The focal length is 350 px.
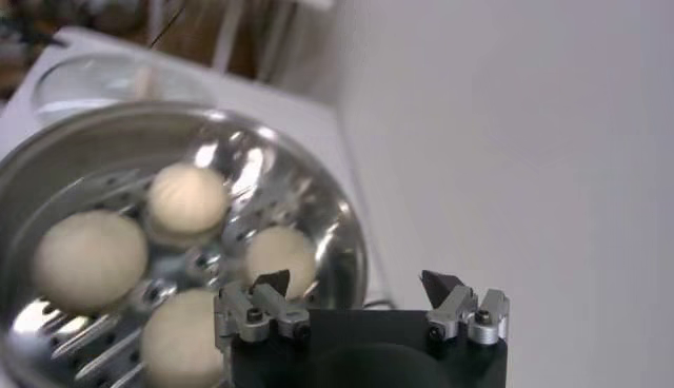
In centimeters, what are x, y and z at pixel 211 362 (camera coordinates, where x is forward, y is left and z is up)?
(25.3, 9.5, -12.0)

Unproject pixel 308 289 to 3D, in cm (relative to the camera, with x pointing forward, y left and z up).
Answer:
(35.5, 3.3, -9.3)

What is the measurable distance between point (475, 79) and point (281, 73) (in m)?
1.13

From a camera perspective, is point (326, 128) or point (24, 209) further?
point (326, 128)

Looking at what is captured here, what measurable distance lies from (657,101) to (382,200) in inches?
16.79

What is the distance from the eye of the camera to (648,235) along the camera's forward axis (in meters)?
0.30

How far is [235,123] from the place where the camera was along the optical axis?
0.39m

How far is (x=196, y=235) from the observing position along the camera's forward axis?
0.35m

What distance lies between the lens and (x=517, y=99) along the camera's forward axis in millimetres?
441

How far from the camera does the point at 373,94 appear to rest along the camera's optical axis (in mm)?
774

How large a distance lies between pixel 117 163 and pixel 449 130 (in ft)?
1.46

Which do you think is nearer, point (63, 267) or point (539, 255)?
point (63, 267)

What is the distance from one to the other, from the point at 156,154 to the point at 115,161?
41 mm

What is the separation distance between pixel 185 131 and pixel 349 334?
31.9cm

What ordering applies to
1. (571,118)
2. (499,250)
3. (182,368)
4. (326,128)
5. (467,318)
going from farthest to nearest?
(326,128) > (499,250) > (571,118) > (182,368) > (467,318)

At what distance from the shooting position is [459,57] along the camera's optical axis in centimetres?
54.7

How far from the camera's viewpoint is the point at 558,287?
1.187 feet

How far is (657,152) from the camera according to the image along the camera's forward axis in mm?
307

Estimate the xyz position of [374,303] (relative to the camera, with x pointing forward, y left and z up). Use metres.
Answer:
(0.587, -0.056, -0.176)

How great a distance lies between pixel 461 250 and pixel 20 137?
25.68 inches

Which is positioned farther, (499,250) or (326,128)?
(326,128)

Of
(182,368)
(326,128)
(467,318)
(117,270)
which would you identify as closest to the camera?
(467,318)

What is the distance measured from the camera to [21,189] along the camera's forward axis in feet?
0.85
